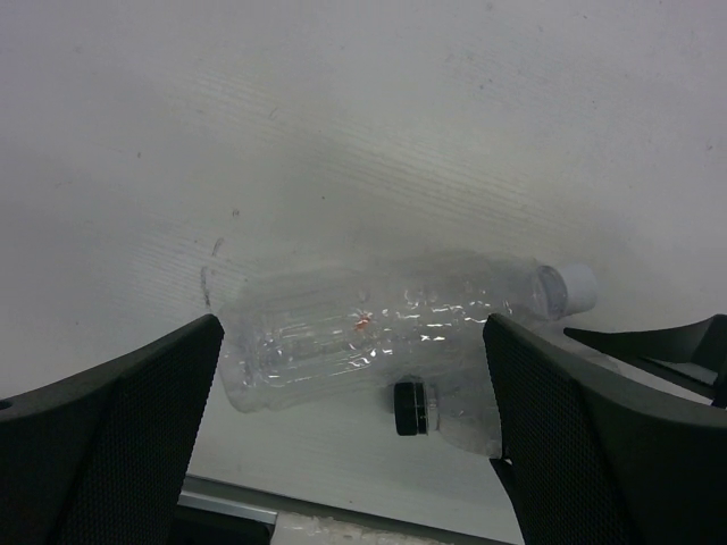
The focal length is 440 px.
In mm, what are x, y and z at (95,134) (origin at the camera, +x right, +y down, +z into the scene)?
(-153, -79, 243)

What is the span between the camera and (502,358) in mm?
124

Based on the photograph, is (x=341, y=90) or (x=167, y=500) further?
(x=341, y=90)

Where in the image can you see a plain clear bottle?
[374,324]

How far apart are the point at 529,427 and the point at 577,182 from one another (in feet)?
0.739

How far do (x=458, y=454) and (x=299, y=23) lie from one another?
11.40 inches

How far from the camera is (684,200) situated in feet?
0.967

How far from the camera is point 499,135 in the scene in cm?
27.2

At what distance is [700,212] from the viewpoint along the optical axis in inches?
11.73

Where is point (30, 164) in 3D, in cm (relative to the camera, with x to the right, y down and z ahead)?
(-18.8, -6.2, 24.1)

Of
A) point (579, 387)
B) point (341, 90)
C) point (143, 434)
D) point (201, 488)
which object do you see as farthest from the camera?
point (201, 488)

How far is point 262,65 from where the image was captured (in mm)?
248

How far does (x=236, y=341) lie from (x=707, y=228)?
1.058 feet

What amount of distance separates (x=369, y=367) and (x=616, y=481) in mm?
225

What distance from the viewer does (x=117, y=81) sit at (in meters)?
0.240

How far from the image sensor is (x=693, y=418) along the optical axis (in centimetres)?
6.1

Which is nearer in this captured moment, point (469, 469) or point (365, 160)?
point (365, 160)

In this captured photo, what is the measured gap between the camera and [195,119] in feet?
0.815
